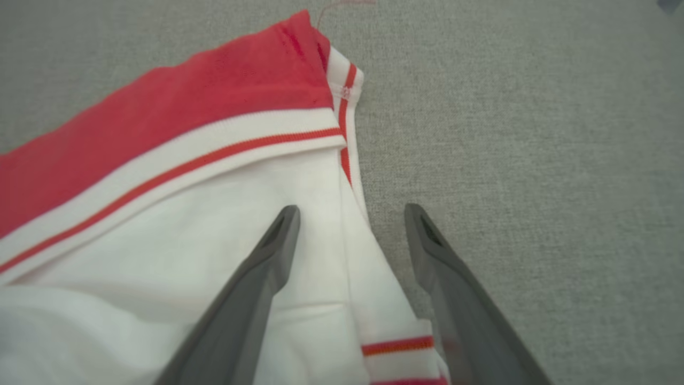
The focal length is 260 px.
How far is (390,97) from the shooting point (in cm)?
13.1

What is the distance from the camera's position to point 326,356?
0.09 metres

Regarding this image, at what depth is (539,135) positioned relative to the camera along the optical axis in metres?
0.12

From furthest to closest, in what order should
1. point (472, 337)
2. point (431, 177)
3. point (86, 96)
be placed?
point (86, 96), point (431, 177), point (472, 337)

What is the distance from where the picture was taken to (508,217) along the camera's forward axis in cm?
10.8

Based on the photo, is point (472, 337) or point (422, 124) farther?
point (422, 124)

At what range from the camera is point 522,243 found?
0.344ft

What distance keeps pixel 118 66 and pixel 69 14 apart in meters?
0.08

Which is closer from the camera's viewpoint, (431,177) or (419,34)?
(431,177)

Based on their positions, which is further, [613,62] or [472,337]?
[613,62]

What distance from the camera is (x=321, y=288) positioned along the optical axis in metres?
0.10

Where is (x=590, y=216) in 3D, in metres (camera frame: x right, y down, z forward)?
(0.105, 0.011, 0.108)

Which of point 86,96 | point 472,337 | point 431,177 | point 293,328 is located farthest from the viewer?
point 86,96

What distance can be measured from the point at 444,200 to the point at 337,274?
0.178 feet

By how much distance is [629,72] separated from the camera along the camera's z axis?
139mm

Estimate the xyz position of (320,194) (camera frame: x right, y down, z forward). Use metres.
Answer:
(-0.009, 0.002, 0.106)

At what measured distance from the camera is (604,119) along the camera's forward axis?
0.414ft

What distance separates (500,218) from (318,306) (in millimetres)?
81

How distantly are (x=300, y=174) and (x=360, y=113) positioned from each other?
44 mm

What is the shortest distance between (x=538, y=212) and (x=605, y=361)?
0.06 metres

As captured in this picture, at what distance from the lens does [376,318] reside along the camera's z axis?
9.2cm

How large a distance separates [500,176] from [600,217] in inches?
1.74

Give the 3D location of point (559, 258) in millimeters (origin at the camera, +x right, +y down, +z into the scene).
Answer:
(87, 27, 103)
